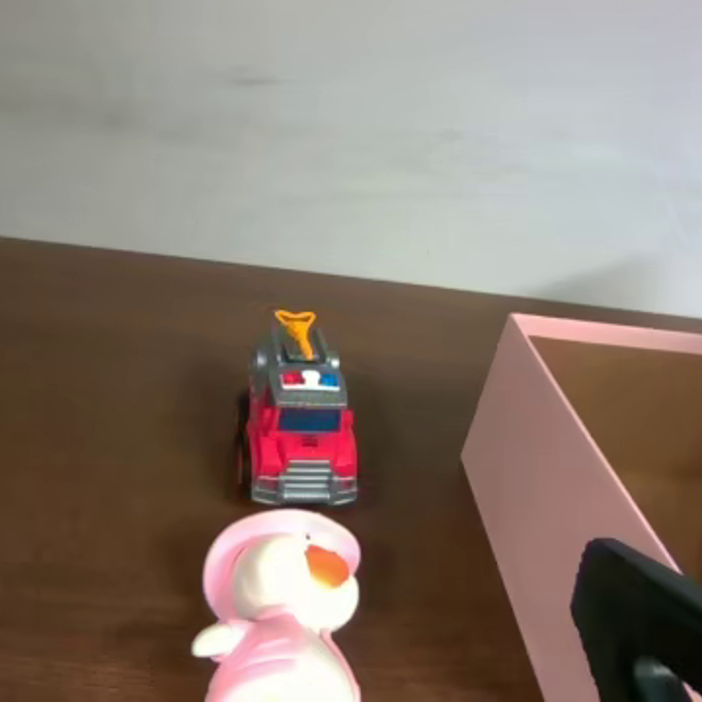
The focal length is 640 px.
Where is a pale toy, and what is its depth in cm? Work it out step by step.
Location: (285, 554)
Endpoints: (211, 605), (355, 605)
Apparent size = 355 - 211 = 144 px
Physical size ≈ 5.8 cm
Depth = focal length * physical size / apparent size = 640 * 5.8 / 144 = 25.8 cm
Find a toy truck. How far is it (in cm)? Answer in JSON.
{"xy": [293, 445], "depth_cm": 31.8}
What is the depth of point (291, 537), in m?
0.261
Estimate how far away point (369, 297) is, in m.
0.596
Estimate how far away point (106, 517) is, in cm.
32.4
